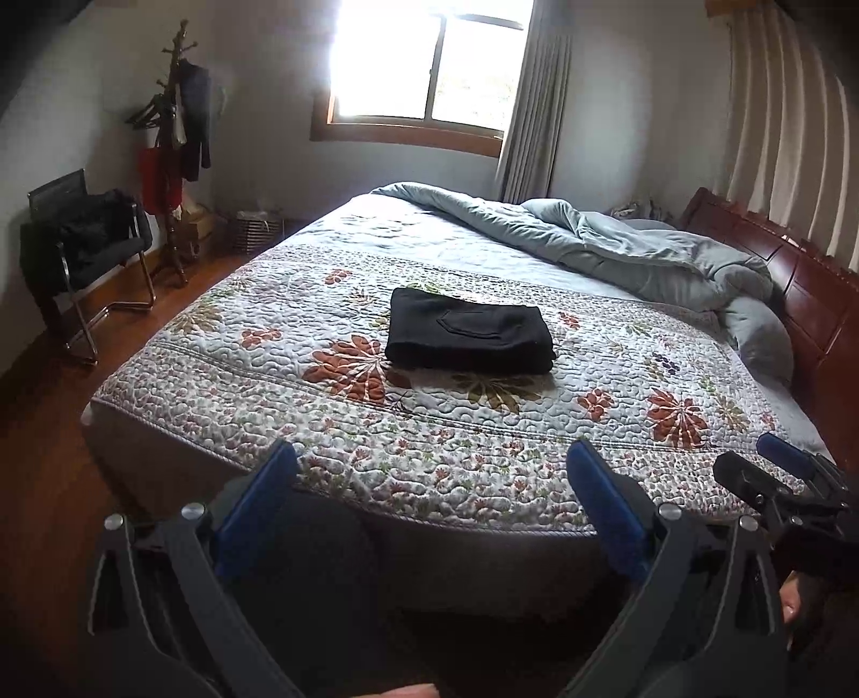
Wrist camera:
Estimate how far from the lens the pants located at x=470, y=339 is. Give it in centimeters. The pants located at x=470, y=339 sits about 55.5 cm away.
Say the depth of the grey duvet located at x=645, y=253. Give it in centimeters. Looks like 100.6 cm.
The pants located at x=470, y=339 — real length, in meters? 0.289 m, roughly.
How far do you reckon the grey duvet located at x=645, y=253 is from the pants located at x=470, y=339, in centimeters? 92.7 cm or so.
